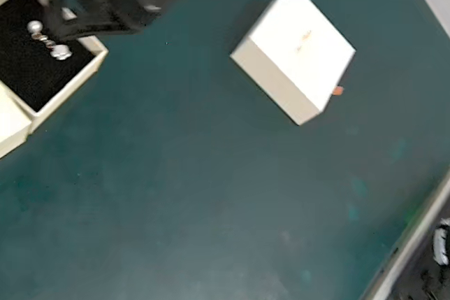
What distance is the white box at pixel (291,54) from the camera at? Approximately 42.6 centimeters
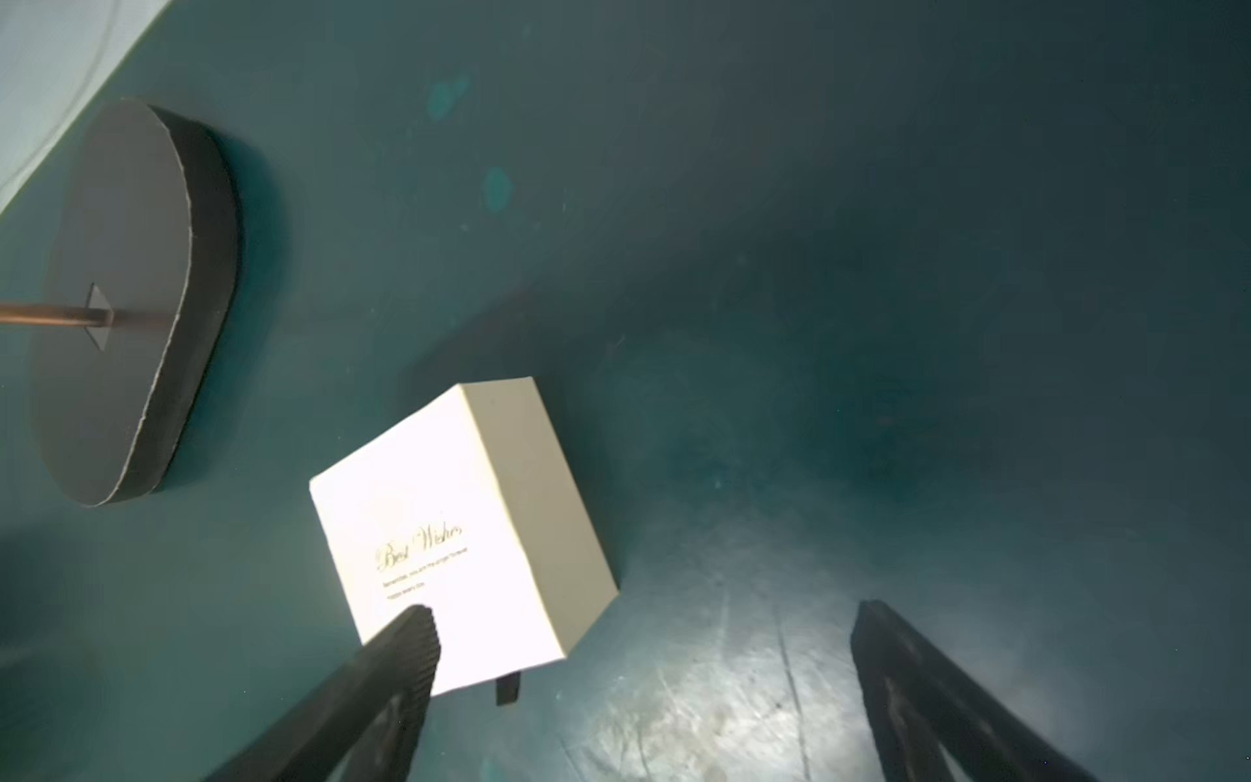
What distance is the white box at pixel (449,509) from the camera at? Approximately 13.8 centimeters
